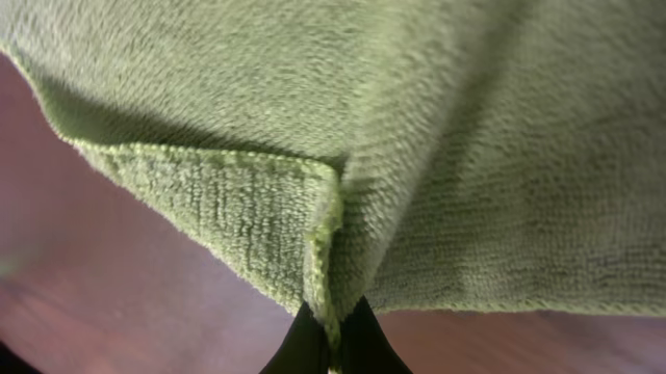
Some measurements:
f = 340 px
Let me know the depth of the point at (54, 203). 6 in
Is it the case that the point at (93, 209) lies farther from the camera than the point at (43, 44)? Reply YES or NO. YES
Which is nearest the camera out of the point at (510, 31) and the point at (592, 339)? The point at (510, 31)
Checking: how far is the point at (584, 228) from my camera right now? 3 in
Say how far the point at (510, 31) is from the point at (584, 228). 2 in
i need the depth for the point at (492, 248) 3 in
